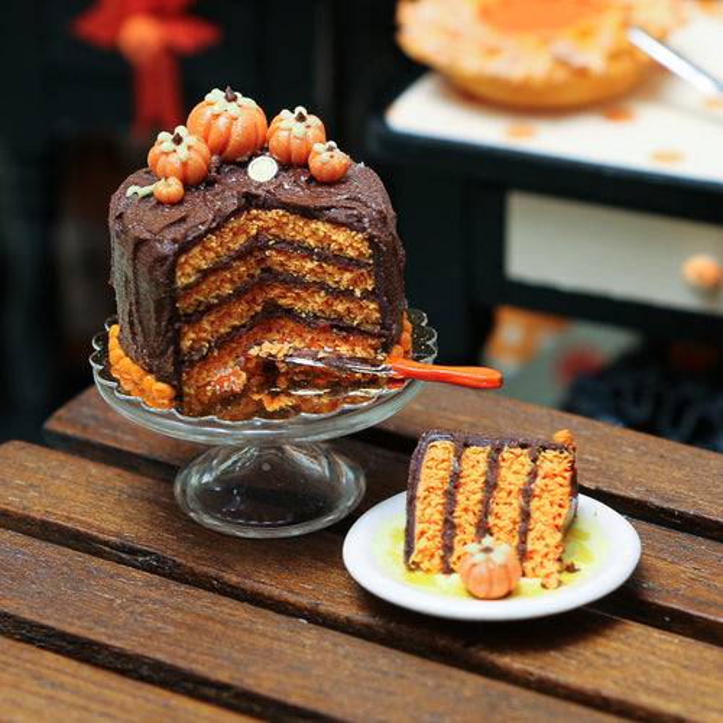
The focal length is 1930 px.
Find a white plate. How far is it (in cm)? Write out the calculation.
Position in the image: (447, 593)
Edges: (349, 567), (635, 564)
Size in pixels = √((635 - 349)² + (567 - 564)²) = 286 px
True size ≈ 2.2 cm
Depth = focal length · true size / size in pixels = 1930 · 2.2 / 286 = 14.8 cm
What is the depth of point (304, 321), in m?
0.17
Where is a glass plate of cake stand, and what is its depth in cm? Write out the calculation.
Position in the image: (266, 454)
Edges: (113, 408), (420, 391)
Size in pixels = √((420 - 113)² + (408 - 391)²) = 307 px
True size ≈ 2.6 cm
Depth = focal length · true size / size in pixels = 1930 · 2.6 / 307 = 16.3 cm
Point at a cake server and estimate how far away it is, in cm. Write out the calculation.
Position in the image: (399, 369)
Edges: (252, 354), (501, 378)
Size in pixels = √((501 - 252)² + (378 - 354)²) = 250 px
True size ≈ 2.0 cm
Depth = focal length · true size / size in pixels = 1930 · 2.0 / 250 = 15.4 cm
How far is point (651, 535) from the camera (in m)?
0.16
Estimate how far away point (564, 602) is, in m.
0.14
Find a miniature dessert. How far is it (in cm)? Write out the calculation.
Position in the image: (255, 262)
Edges: (206, 97), (301, 409)
Size in pixels = √((301 - 206)² + (409 - 97)²) = 326 px
True size ≈ 2.7 cm
Depth = focal length · true size / size in pixels = 1930 · 2.7 / 326 = 16.0 cm
